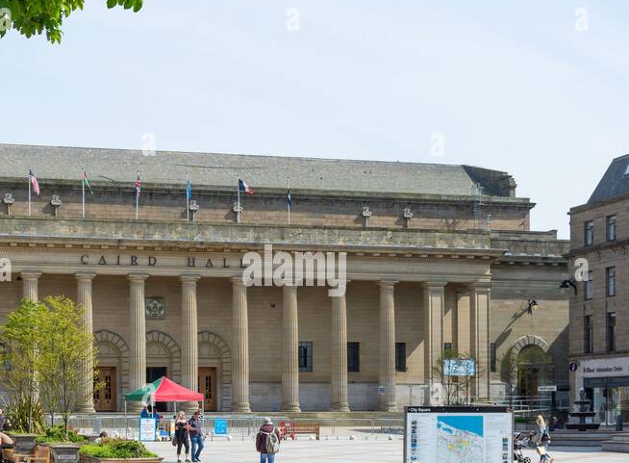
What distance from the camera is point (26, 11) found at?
9971 mm

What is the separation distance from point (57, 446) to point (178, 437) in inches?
560

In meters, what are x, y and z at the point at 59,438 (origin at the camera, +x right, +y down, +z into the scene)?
(-7.36, 5.95, 35.53)

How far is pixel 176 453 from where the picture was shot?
47391mm

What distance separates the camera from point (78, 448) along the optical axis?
1163 inches

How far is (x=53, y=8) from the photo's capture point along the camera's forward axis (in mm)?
10758

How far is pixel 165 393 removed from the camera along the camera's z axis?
181 ft

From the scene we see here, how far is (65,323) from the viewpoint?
43.5m

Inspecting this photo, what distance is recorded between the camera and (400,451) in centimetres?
5237

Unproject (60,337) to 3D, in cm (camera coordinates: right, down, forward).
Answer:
(-872, 363, 4253)

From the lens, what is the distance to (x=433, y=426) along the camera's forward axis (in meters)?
21.5

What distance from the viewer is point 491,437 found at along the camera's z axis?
21.7 meters

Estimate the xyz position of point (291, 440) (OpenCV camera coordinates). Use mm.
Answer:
(-1209, 11170, 66261)
